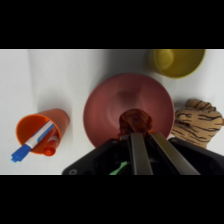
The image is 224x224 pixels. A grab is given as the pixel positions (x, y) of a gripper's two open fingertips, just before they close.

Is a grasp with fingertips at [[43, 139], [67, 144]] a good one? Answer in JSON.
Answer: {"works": true}

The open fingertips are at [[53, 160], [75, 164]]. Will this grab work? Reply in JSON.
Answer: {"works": false, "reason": "misses"}

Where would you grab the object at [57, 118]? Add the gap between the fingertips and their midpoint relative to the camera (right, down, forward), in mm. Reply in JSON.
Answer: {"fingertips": [[28, 109], [36, 153]], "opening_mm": 89, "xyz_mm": [-146, 36, 223]}

